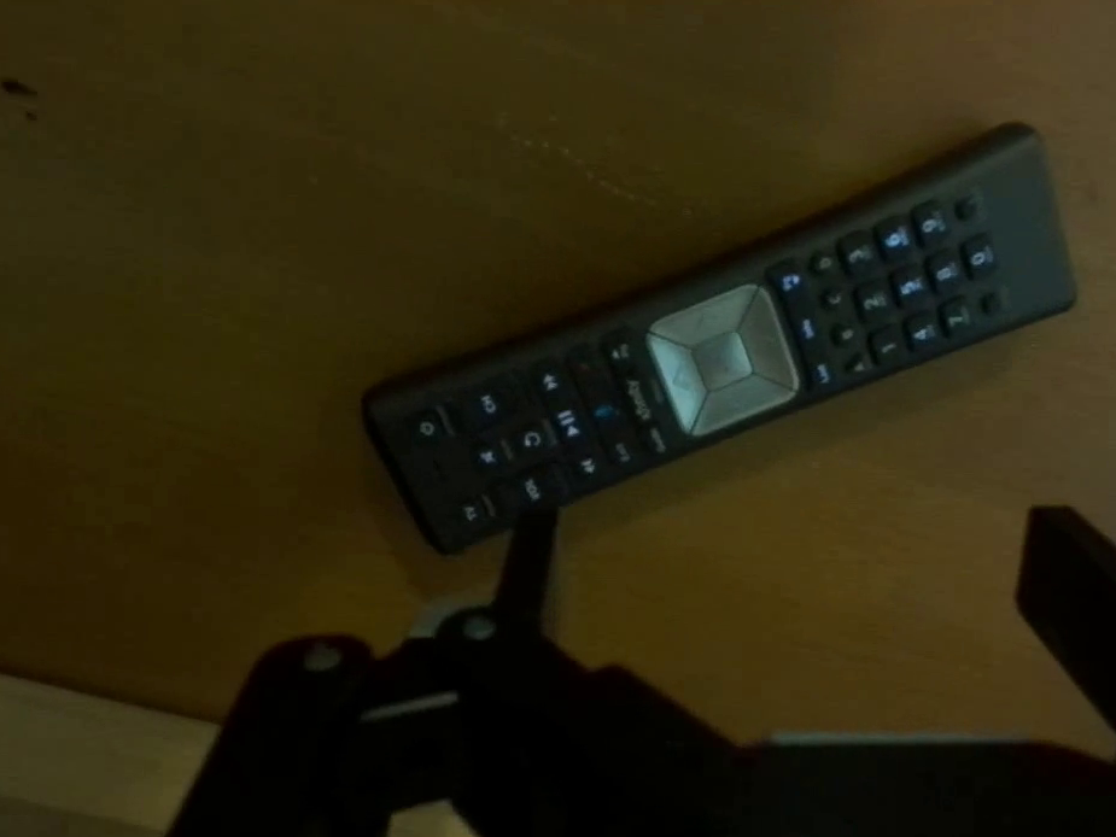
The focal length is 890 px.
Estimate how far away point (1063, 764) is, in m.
0.093
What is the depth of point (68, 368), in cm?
24.8
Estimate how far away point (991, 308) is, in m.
0.230
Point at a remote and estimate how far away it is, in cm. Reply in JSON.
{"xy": [929, 264], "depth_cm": 22.5}
